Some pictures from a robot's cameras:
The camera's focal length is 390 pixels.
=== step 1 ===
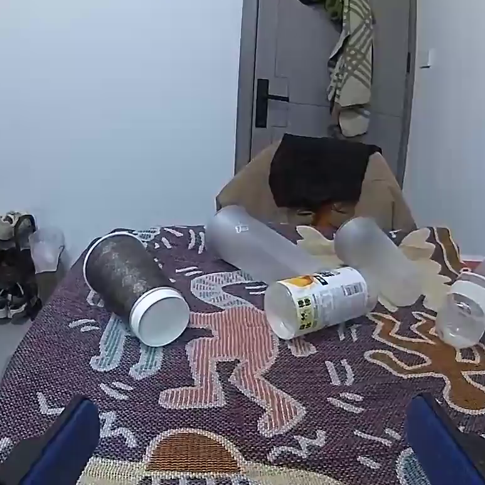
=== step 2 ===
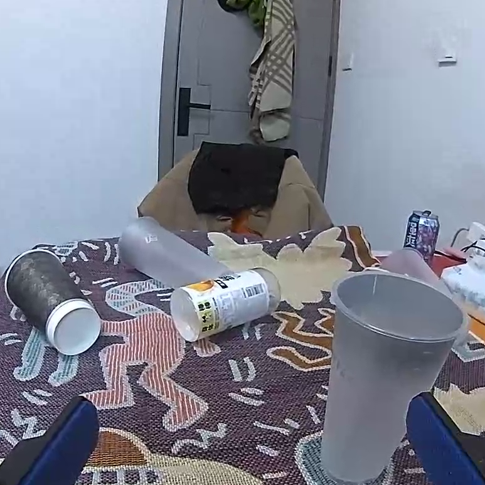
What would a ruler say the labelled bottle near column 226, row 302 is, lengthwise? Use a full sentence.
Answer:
The physical length of the labelled bottle near column 226, row 302 comes to roughly 13.4 centimeters.
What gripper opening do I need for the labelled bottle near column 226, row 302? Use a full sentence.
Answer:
The span of the labelled bottle near column 226, row 302 from edge to edge is 5.9 centimeters.
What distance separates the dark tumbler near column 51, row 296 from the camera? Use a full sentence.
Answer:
The distance from the camera to the dark tumbler near column 51, row 296 is 37.9 centimeters.
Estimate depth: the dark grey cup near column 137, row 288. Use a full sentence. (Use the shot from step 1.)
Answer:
The dark grey cup near column 137, row 288 sits 37.5 centimeters from the camera.
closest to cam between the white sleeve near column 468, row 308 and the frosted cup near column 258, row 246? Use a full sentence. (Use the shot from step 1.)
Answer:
Between the white sleeve near column 468, row 308 and the frosted cup near column 258, row 246, the one closer to the camera is the white sleeve.
